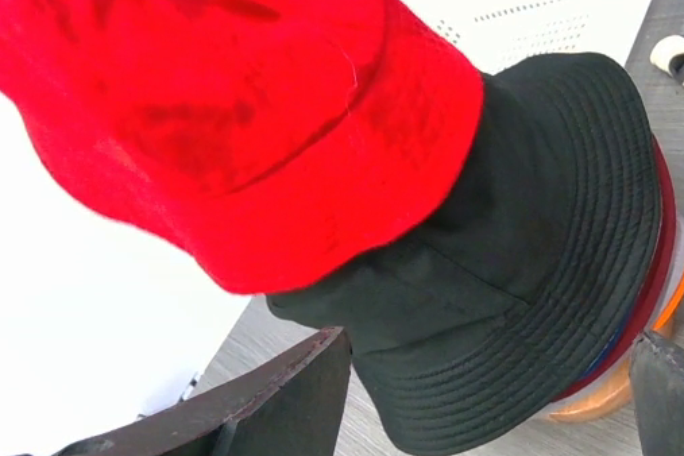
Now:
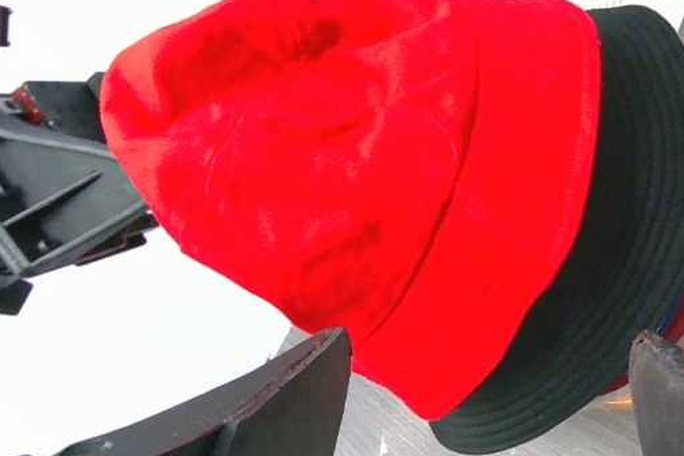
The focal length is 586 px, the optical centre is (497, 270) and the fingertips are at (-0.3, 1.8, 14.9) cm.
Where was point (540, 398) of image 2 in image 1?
[501, 401]
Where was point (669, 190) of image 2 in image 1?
[626, 215]
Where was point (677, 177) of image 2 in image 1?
[633, 203]
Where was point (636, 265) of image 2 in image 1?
[595, 279]
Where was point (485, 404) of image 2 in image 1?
[445, 406]
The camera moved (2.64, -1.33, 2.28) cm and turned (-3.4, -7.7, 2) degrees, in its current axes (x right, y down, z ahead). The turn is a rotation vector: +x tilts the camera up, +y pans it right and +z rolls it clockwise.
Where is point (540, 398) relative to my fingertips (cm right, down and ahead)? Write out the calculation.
Match in image 1: (501, 401)
Lens distortion: small
With the camera's turn undone = (501, 401) rotated by (3.4, 7.7, -2) degrees = (584, 364)
Disparity in x = 584 − 540 = 44 px
Pixels from centre = 584 − 497 = 87 px
Depth = (focal length × move right − pixels from centre × move ahead) ÷ disparity = (586 × 2.64 − 87 × 2.28) ÷ 44 = (1547.04 − 198.36) ÷ 44 = 1348.68 ÷ 44 = 30.7 cm
Right of the camera = (x − centre x) × depth ÷ focal length = (540 − 497) × 30.7 ÷ 586 = 2.3 cm
Down from the camera = (y − centre y) × depth ÷ focal length = (398 − 270) × 30.7 ÷ 586 = 6.7 cm
Offset = (right, down, depth) − fingertips = (2.3, 6.7, 30.7) − (-0.3, 1.8, 14.9) = (2.6, 4.9, 15.8) cm
Would closing now pinch that exact spot? no
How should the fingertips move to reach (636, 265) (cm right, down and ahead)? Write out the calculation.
Match in image 1: (595, 279)
Lens distortion: small
With the camera's turn undone = (595, 279) rotated by (3.4, 7.7, -2) degrees = (678, 239)
Disparity in x = 678 − 636 = 42 px
Pixels from centre = 678 − 497 = 181 px
Depth = (focal length × move right − pixels from centre × move ahead) ÷ disparity = (586 × 2.64 − 181 × 2.28) ÷ 42 = (1547.04 − 412.68) ÷ 42 = 1134.36 ÷ 42 = 27.0 cm
Right of the camera = (x − centre x) × depth ÷ focal length = (636 − 497) × 27.0 ÷ 586 = 6.4 cm
Down from the camera = (y − centre y) × depth ÷ focal length = (265 − 270) × 27.0 ÷ 586 = -0.2 cm
Offset = (right, down, depth) − fingertips = (6.4, -0.2, 27.0) − (-0.3, 1.8, 14.9) = (6.7, -2.0, 12.1) cm
Would closing now pinch that exact spot? no
